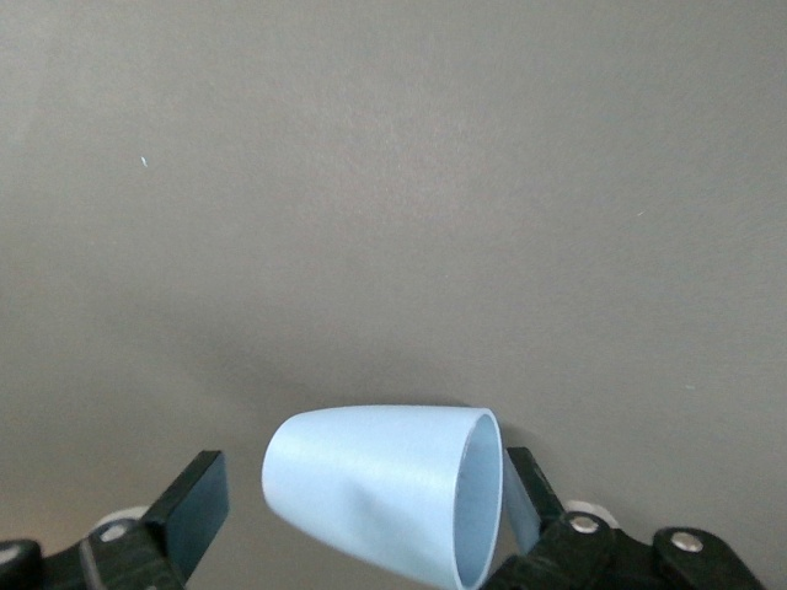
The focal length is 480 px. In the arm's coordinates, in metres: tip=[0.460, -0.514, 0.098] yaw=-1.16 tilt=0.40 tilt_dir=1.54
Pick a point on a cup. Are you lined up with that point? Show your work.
Cup: at (368, 486)
Going straight down, the gripper lands at: (407, 453)
Gap right in the picture ≈ -0.017 m
Gap up in the picture ≈ -0.013 m
Picture right, in the arm's axes = (cos(yaw), sin(yaw)) = (cos(-1.16), sin(-1.16)) = (0.399, -0.917)
Picture up, in the arm's axes = (-sin(yaw), cos(yaw)) = (0.917, 0.399)
Move = gap right × picture right + gap up × picture up = -0.017 × (0.399, -0.917) + (-0.013) × (0.917, 0.399) = (-0.019, 0.010) m
Target = tip + move = (0.460, -0.514) + (-0.019, 0.010) = (0.441, -0.504) m
Length of the move = √((-0.019)² + 0.010²) = 0.021 m
Lined up (within 0.02 m)? 0.021 ≥ 0.02, so no
